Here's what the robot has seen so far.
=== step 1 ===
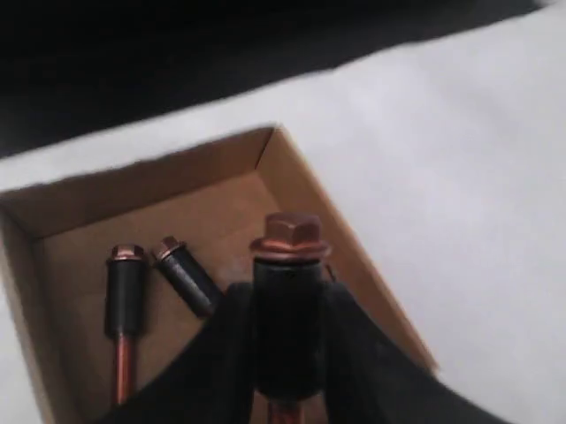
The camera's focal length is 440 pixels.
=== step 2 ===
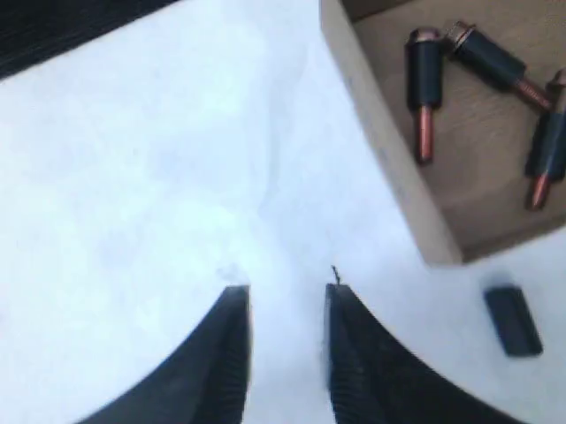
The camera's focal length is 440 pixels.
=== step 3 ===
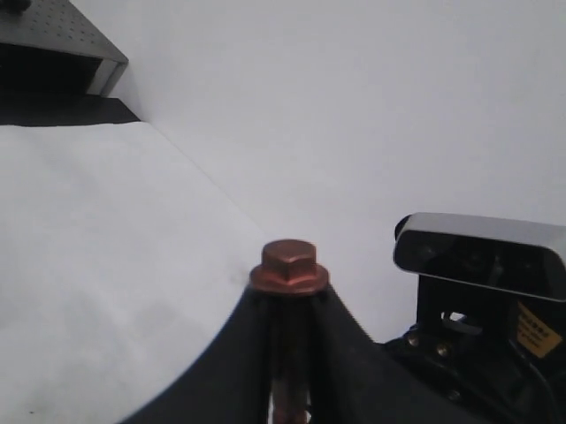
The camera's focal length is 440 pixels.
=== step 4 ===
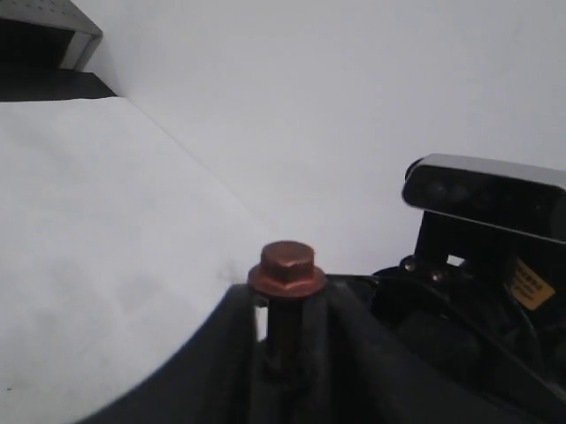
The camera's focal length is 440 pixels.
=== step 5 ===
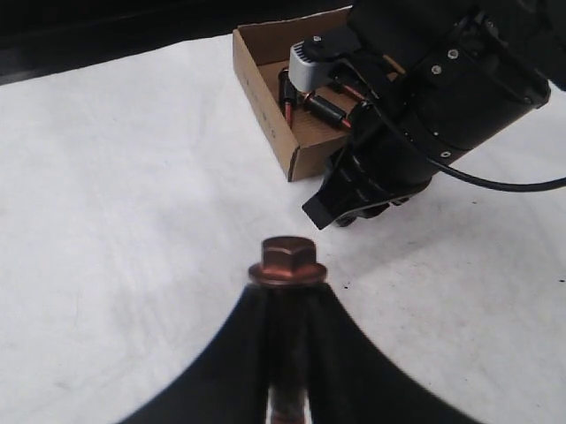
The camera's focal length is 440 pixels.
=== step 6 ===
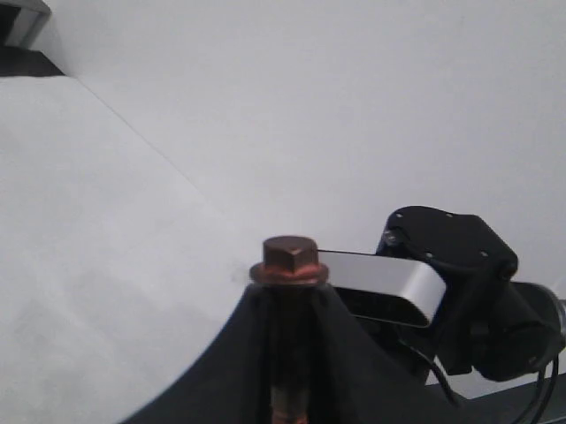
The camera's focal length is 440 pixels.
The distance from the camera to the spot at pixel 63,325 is 372 millimeters.
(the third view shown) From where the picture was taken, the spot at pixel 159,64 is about 664 millimeters away.
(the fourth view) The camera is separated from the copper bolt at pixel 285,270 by 108 millimeters.
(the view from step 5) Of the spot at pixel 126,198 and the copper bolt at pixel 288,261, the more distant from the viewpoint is the spot at pixel 126,198.
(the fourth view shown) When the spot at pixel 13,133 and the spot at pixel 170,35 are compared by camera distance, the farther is the spot at pixel 170,35.
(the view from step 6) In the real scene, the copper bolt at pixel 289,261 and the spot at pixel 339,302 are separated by 15 millimeters, point to point.
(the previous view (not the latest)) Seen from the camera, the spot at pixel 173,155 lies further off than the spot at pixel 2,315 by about 86 millimeters.
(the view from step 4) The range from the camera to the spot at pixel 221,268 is 540 millimeters.
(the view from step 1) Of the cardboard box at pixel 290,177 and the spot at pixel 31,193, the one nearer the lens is the spot at pixel 31,193.
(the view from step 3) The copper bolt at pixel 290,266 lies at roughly 105 millimeters from the camera.
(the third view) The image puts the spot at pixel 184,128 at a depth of 675 millimeters.
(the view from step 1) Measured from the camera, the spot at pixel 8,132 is 252 millimeters away.
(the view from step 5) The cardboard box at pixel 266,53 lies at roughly 447 millimeters from the camera.
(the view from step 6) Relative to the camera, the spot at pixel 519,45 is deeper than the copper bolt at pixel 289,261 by 388 millimeters.
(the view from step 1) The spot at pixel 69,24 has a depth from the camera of 303 millimeters.
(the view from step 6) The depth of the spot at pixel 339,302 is 103 millimeters.
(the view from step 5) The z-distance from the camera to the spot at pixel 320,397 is 88 millimeters.
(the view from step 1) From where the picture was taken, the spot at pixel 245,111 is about 296 millimeters away.
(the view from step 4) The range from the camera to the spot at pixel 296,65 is 569 millimeters.
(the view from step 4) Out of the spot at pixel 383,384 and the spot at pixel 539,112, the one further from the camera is the spot at pixel 539,112.
